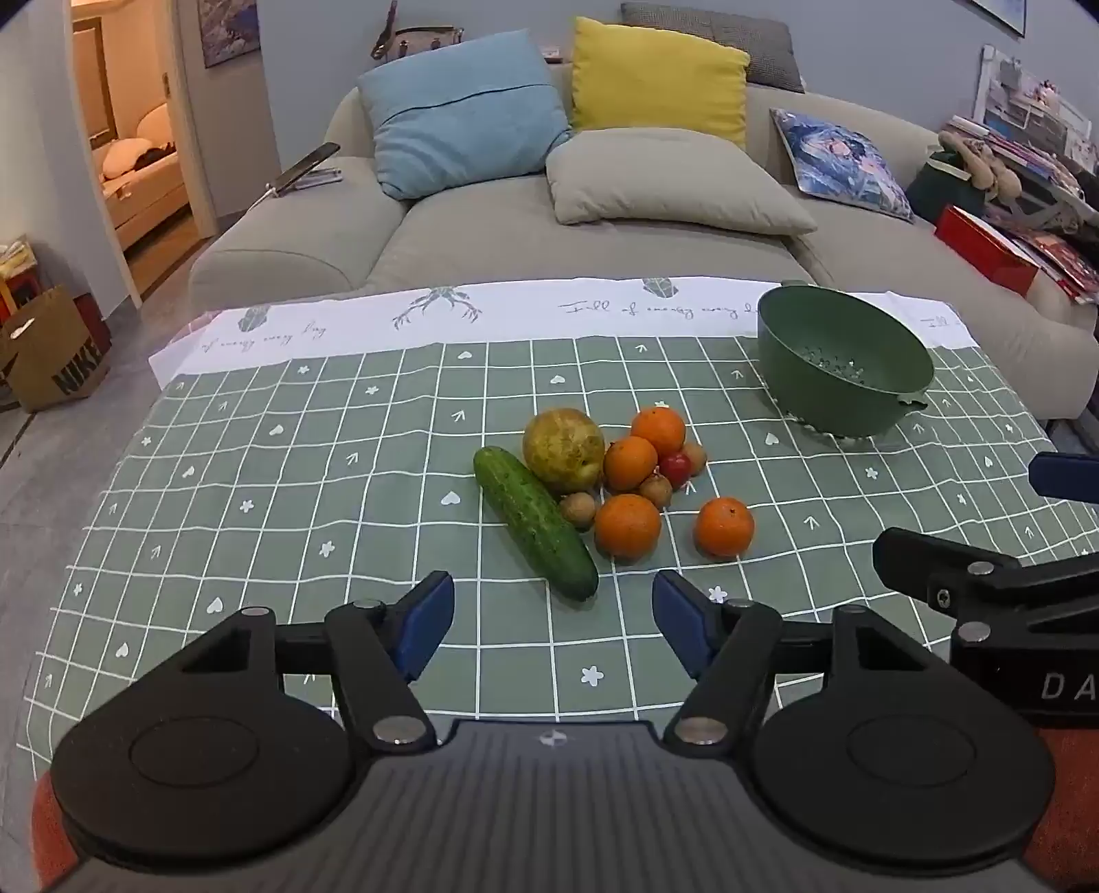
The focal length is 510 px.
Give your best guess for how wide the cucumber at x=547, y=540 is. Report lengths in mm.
38 mm
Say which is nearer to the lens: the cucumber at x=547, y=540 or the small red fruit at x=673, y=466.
the cucumber
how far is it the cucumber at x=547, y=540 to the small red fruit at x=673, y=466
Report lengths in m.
0.124 m
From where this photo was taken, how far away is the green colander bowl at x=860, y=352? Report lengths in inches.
19.9 in
